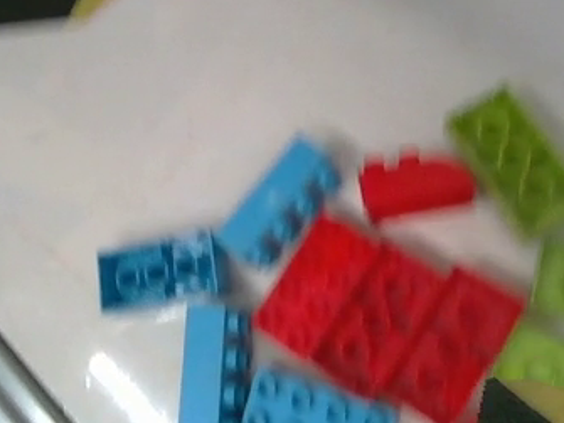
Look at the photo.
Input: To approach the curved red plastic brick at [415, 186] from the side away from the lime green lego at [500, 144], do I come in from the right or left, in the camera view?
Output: left
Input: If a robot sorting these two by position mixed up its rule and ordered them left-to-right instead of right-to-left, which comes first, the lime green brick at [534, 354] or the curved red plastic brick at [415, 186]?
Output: the curved red plastic brick
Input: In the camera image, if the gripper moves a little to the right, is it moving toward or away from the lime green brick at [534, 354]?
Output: toward
